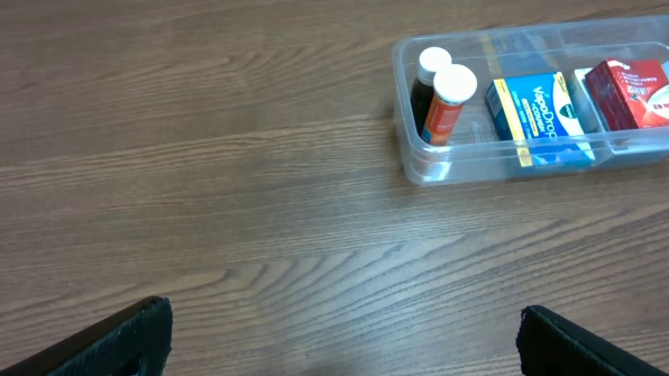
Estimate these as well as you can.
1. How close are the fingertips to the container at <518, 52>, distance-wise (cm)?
39.1 centimetres
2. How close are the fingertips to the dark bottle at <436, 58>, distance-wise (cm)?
29.3 centimetres
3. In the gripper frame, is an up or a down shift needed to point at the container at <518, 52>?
up
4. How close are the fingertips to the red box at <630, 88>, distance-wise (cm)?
41.0 centimetres
